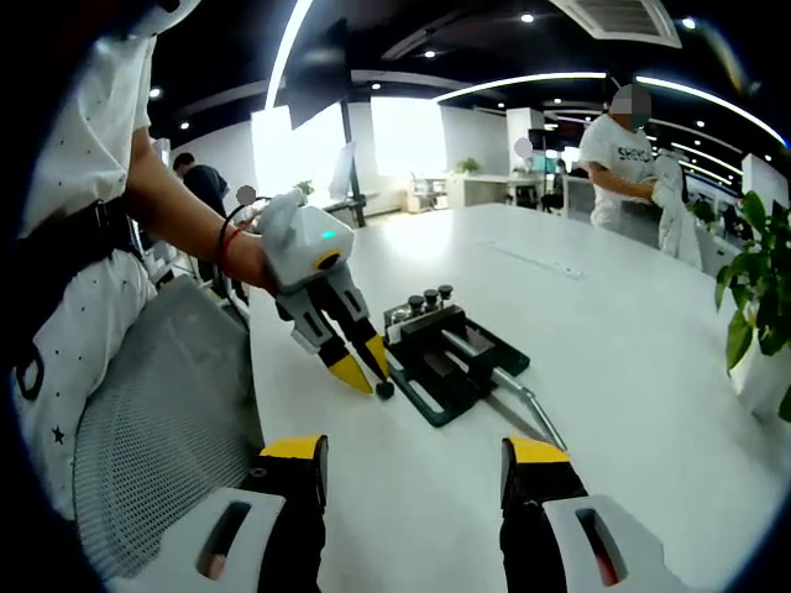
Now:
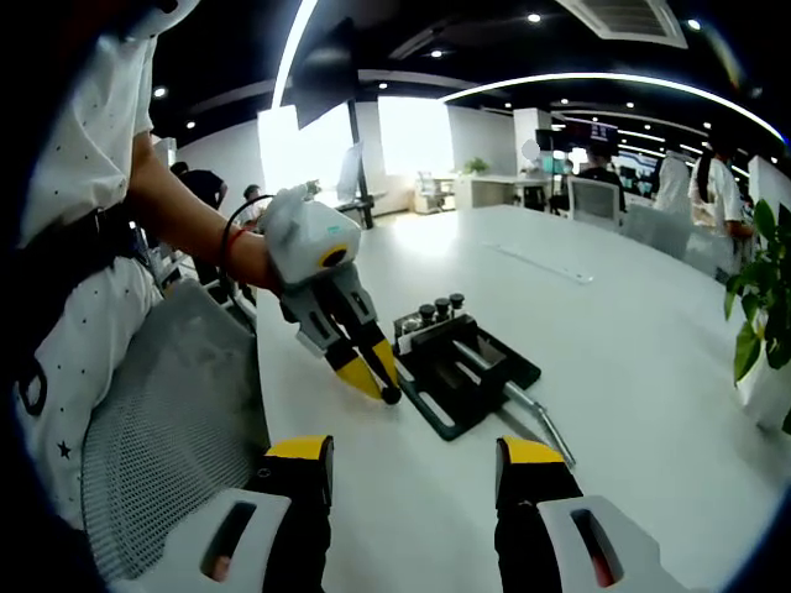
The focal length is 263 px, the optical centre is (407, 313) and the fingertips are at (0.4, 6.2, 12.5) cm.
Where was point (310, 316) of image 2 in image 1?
[305, 316]
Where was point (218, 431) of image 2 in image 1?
[211, 425]
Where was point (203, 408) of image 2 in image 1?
[196, 402]
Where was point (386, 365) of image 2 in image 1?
[378, 359]
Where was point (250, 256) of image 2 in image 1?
[246, 255]
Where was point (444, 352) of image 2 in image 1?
[433, 342]
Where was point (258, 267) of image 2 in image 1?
[255, 267]
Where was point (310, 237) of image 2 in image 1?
[306, 242]
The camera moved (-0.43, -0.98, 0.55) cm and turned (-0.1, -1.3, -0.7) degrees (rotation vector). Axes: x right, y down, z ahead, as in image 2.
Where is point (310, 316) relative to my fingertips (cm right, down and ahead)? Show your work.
Match in image 1: (305, 316)
Lens distortion: small
With the camera's turn undone = (305, 316) rotated by (0.1, 1.3, 0.7) degrees = (312, 314)
Parallax in x = 312 − 310 = 2 px, too small to triangulate
Depth by eye ≈ 22.6 cm
Right of the camera ≈ -8.7 cm
Down from the camera ≈ 0.3 cm
From the fingertips = (right, down, depth) − fingertips = (-8.7, 0.3, 22.6) − (0.4, 6.2, 12.5) = (-9.1, -5.9, 10.1) cm
Would the fingertips close on that exact spot? no
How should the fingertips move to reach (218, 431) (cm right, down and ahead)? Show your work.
Match in image 1: (211, 425)
Lens distortion: too large to triangulate
Depth by eye ≈ 21.3 cm
Right of the camera ≈ -20.9 cm
Down from the camera ≈ 13.0 cm
From the fingertips = (right, down, depth) − fingertips = (-20.9, 13.0, 21.3) − (0.4, 6.2, 12.5) = (-21.3, 6.8, 8.8) cm
Would the fingertips close on that exact spot? no
